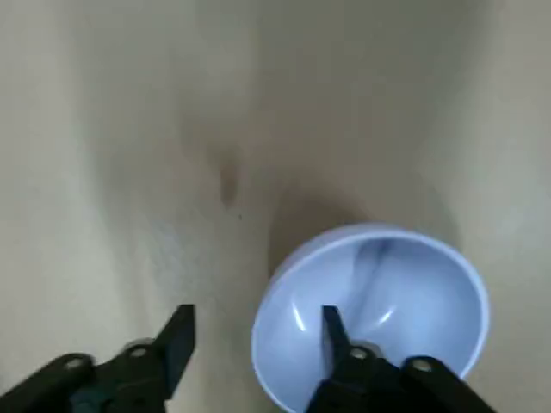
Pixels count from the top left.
Q1. How far are the fingers' ends from the bowl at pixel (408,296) (inches)? Return JSON.
A1. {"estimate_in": 5.2}

